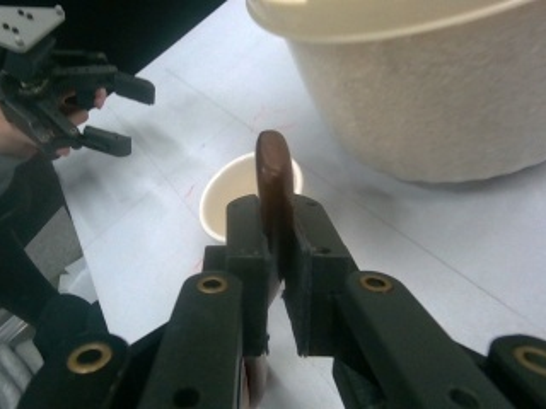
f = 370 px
<question>How far away does the surface at <480, 254> sit from the point where this was shot? (in centimeters) Reply in plain English.</question>
<answer>The camera's distance to the surface at <480, 254> comes out to 21.0 centimetres.</answer>
<question>How far away does the surface at <328, 271> sit from the point where this was shot? (in centimeters) Reply in plain English.</question>
<answer>The camera's distance to the surface at <328, 271> comes out to 7.9 centimetres.</answer>
<question>How far away does the surface at <17, 149> sit from the point where this was shot? (in centimeters) Reply in plain English.</question>
<answer>The camera's distance to the surface at <17, 149> comes out to 34.6 centimetres.</answer>
<question>How far away does the surface at <236, 266> sit from the point where this was shot? (in centimeters) Reply in plain English.</question>
<answer>The camera's distance to the surface at <236, 266> comes out to 7.8 centimetres.</answer>
